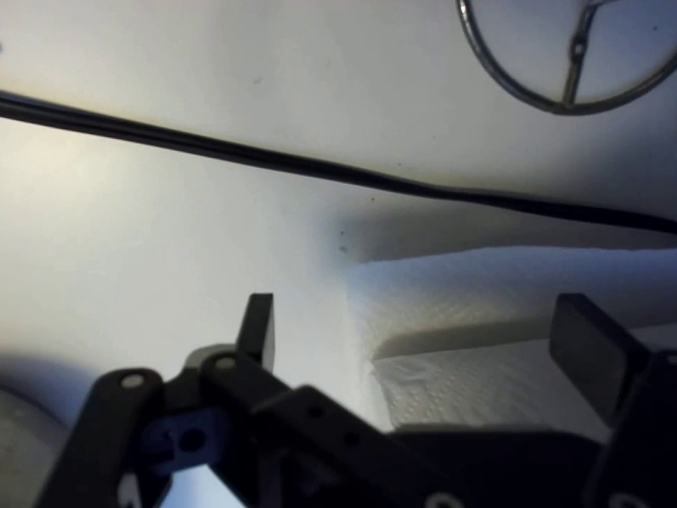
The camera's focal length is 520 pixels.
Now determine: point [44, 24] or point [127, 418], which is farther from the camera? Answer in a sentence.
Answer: Out of point [44, 24] and point [127, 418], the one further from the camera is point [44, 24].
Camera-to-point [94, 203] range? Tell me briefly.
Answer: By my estimate, point [94, 203] is 21.5 cm from the camera.
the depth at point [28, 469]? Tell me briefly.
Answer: In camera coordinates, point [28, 469] has a depth of 19.4 cm.
